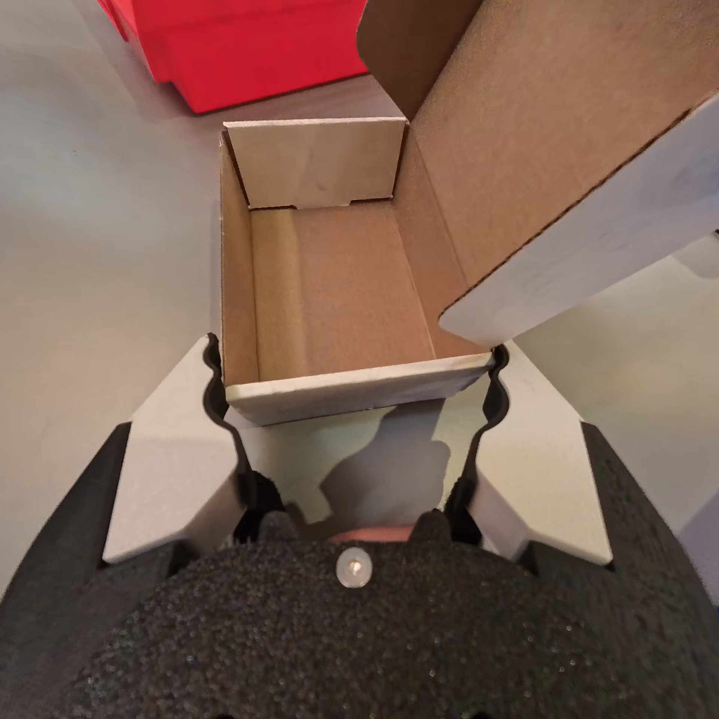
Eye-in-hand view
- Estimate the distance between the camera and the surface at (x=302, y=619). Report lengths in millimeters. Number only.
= 44
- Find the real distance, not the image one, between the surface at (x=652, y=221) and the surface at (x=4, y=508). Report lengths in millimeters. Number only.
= 240
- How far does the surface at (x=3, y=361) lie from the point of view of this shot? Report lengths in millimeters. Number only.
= 154
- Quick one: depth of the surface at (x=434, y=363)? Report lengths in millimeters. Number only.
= 116
